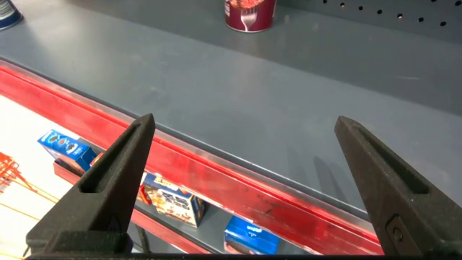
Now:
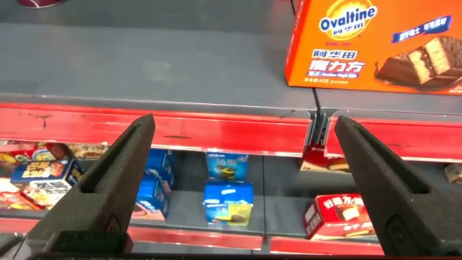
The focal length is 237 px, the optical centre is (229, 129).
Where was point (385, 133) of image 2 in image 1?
out of view
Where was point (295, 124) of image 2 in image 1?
out of view
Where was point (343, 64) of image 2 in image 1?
out of view
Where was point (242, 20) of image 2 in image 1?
out of view
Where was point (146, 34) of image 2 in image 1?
[393, 100]
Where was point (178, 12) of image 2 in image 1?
[426, 71]
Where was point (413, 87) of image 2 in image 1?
out of view
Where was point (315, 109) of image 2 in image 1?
out of view
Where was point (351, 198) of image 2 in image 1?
out of view
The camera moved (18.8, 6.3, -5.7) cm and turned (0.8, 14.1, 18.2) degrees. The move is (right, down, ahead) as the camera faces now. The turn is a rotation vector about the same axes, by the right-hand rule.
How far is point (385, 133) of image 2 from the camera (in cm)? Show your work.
Match in image 1: out of view, so can't triangulate
Depth ≈ 22.3 cm
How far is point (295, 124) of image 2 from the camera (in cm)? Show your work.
Match in image 1: out of view, so can't triangulate
Depth ≈ 22.4 cm
